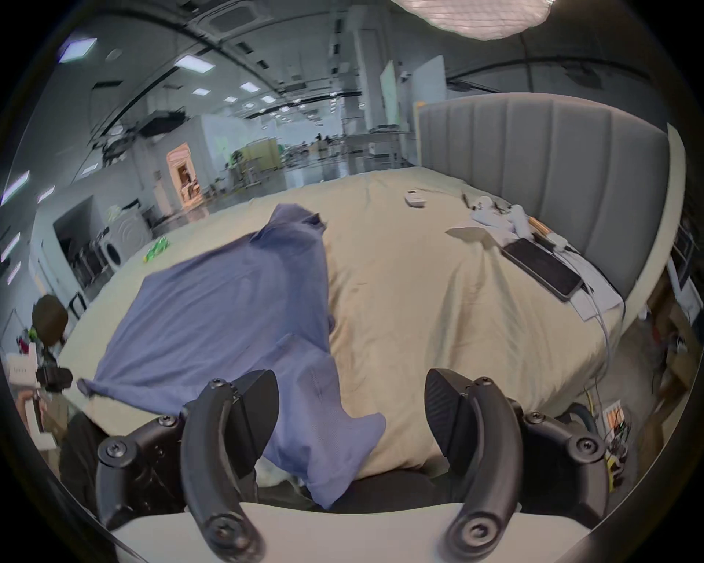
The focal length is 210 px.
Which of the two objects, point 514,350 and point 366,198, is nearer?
point 514,350

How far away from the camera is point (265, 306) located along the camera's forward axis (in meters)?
0.31

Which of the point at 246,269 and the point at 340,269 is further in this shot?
the point at 246,269

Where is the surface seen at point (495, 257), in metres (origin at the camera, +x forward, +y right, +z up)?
(0.312, 0.255, 0.042)

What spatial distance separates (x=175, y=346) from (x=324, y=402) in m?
0.29

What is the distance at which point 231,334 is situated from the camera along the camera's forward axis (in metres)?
0.27

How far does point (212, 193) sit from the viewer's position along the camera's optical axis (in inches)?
200.56

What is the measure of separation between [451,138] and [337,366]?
35.53 inches

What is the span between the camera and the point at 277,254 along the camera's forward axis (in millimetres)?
433

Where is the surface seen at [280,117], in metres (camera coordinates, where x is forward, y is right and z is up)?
(5.159, -2.341, 5.376)

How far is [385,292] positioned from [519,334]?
0.635 ft

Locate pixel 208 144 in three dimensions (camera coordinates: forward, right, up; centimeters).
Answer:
(457.3, -454.8, 431.5)

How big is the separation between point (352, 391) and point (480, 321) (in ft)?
0.58

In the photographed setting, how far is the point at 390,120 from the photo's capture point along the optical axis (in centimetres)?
324.7

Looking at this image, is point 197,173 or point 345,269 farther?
point 197,173

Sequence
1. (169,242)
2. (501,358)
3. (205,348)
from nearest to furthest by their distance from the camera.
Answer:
(501,358), (205,348), (169,242)

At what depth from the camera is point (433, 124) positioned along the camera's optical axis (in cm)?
72.7

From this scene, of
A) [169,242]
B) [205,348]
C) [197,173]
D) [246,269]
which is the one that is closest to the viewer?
[205,348]

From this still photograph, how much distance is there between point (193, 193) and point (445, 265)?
821.8cm

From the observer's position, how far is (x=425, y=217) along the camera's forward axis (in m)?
0.47

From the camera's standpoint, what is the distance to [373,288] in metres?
0.31

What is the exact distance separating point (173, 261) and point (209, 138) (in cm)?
714.1

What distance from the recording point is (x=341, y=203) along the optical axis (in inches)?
25.14
